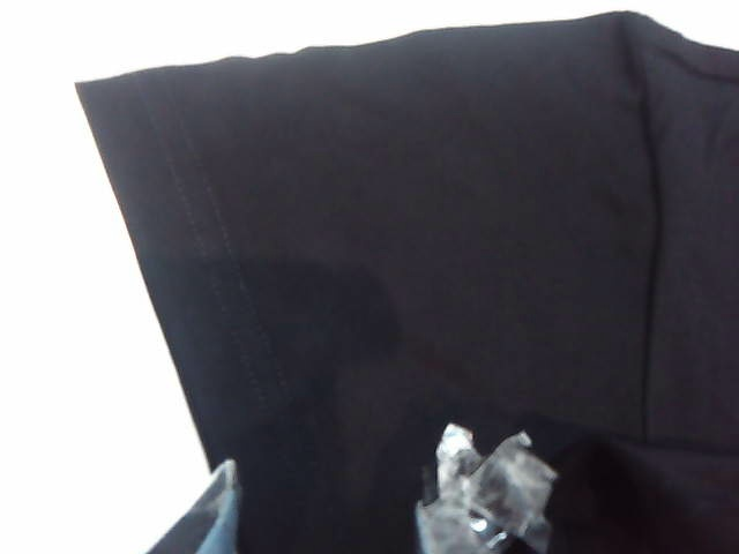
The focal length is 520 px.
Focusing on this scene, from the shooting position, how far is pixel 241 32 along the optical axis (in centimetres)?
15.7

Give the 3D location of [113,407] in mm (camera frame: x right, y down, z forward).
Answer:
(-62, 30, 124)

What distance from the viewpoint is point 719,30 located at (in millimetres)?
248

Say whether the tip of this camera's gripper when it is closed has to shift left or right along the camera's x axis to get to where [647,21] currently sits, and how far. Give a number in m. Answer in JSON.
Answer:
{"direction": "right", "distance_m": 0.124}

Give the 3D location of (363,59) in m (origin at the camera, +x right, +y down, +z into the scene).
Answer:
(-0.005, -0.071, 0.170)

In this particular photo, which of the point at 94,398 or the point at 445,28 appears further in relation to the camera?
the point at 445,28

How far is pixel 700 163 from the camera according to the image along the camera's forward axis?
0.217m

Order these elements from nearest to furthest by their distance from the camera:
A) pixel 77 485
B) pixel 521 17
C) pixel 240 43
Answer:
pixel 77 485, pixel 240 43, pixel 521 17

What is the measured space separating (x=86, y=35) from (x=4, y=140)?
0.118 feet

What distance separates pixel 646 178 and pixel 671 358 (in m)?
0.069

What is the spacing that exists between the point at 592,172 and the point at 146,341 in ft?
0.535

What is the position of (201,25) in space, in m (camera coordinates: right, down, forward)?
(-0.051, -0.073, 0.152)

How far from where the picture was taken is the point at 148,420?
126 mm

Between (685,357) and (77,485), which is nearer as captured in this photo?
(77,485)

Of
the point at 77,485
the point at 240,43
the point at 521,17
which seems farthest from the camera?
the point at 521,17

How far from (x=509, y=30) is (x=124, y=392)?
179 millimetres

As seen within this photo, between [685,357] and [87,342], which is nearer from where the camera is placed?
[87,342]

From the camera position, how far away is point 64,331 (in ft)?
0.403

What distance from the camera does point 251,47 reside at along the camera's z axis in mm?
157

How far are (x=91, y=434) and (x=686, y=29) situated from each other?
278 millimetres

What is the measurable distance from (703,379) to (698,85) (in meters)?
0.127

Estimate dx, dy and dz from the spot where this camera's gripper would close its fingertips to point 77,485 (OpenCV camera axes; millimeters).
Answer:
(-58, 8, 23)

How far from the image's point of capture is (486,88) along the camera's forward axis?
188mm

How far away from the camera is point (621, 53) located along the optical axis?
21.5 cm

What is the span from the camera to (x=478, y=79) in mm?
188

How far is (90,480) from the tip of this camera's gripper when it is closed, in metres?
0.061
